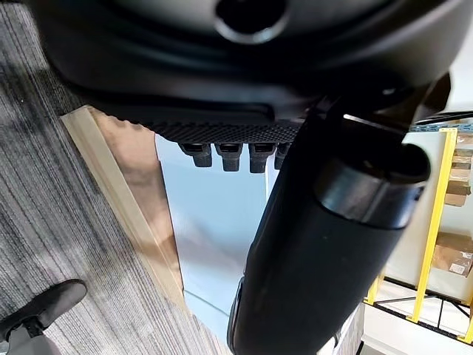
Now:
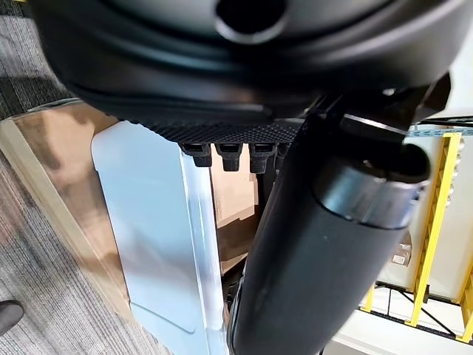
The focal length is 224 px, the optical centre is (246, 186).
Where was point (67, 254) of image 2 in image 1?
[126, 240]
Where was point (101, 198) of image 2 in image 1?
[162, 187]
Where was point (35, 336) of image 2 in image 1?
[95, 314]
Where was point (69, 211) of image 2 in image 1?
[133, 198]
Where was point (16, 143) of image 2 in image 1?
[89, 133]
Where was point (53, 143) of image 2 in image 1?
[121, 133]
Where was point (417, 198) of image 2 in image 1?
on the gripper
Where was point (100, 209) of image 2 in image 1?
[159, 198]
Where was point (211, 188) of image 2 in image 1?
hidden
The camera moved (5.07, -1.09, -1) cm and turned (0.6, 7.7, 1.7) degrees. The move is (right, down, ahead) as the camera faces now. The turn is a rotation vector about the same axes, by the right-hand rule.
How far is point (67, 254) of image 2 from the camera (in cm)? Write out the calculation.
Match in image 1: (126, 240)
Lens distortion: small
With the camera's turn undone = (126, 240) rotated by (-0.6, -7.7, -1.7) degrees = (85, 252)
Parallax in x = 85 − 67 = 18 px
Pixels from centre = 85 − 246 = -161 px
Depth = (focal length × move right − pixels from centre × move ahead) / parallax = (224 × 5.07 − (-161) × (-1)) / 18 = (1135.68 − 161) / 18 = 974.68 / 18 = 54.1 cm
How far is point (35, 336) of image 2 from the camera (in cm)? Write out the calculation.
Match in image 1: (95, 314)
Lens distortion: too large to triangulate
Estimated depth ≈ 49.8 cm
